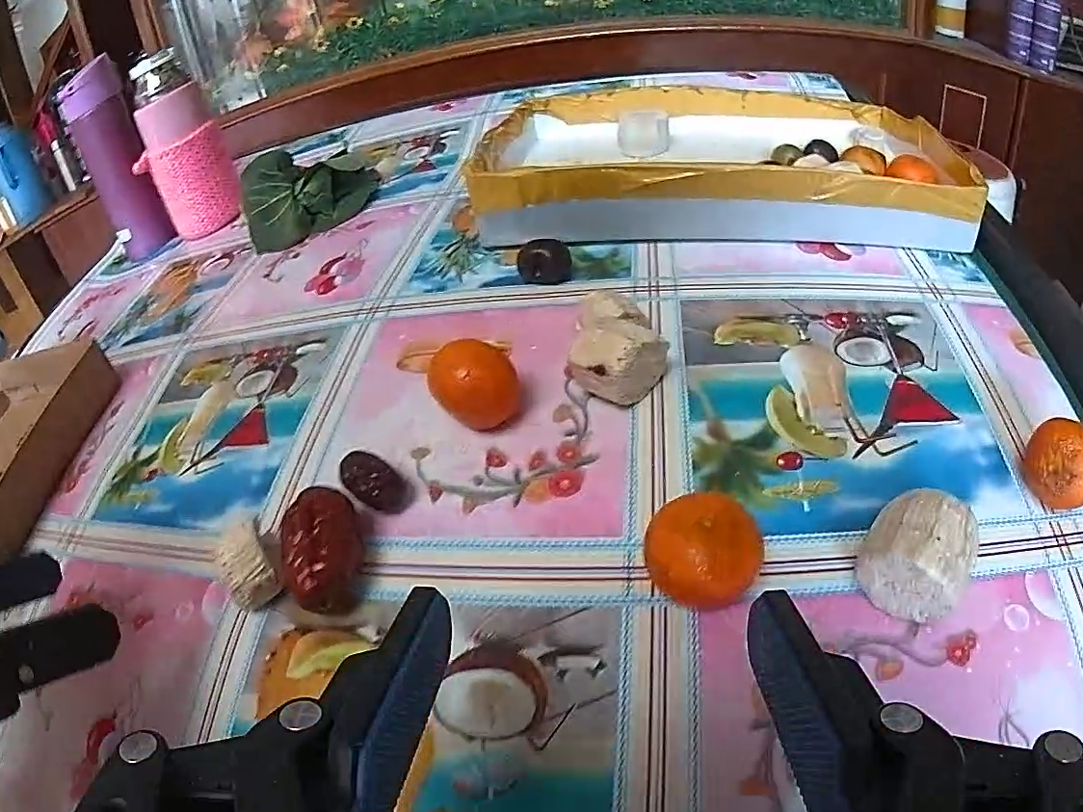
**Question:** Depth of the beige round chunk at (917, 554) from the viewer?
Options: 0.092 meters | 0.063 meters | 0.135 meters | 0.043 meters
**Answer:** 0.135 meters

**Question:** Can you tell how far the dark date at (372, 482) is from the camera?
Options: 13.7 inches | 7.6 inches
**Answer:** 7.6 inches

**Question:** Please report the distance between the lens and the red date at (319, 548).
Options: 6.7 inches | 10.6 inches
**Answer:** 6.7 inches

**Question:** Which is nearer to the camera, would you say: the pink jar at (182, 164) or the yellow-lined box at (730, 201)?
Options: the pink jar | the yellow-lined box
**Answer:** the yellow-lined box

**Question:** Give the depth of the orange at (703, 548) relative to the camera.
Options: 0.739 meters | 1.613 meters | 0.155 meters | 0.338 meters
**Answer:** 0.155 meters

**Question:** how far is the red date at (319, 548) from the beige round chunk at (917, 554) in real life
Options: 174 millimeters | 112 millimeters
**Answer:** 174 millimeters

